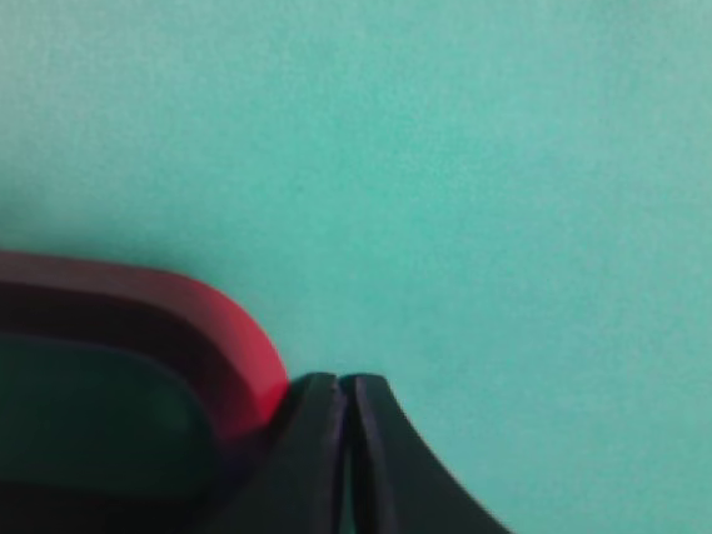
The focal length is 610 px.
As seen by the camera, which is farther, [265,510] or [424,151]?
[424,151]

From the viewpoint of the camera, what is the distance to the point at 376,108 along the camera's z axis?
11.3 cm

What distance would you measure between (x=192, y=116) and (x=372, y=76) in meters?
0.034

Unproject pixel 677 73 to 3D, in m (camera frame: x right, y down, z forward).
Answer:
(0.059, -0.035, 0.112)

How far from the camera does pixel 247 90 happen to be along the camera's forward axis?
11.2cm

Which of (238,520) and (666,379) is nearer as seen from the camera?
(238,520)

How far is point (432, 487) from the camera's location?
79mm

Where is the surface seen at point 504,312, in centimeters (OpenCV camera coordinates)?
(2.9, 0.9, 12.0)

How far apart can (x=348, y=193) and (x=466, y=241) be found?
24mm

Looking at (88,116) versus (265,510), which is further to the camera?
(88,116)

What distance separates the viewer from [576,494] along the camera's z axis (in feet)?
0.423

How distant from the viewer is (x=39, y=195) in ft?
0.386

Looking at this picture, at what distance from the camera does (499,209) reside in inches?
4.58

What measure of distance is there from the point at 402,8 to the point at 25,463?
0.375 feet

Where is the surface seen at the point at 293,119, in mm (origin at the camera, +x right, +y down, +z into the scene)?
(-12, -28, 113)

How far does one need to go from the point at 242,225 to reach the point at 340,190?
0.80 inches

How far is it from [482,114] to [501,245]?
0.082ft

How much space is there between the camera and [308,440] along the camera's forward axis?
0.293ft

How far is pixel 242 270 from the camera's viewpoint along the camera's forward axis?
4.70 inches

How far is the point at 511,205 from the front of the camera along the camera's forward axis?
0.381ft

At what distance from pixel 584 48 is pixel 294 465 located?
3.44 inches
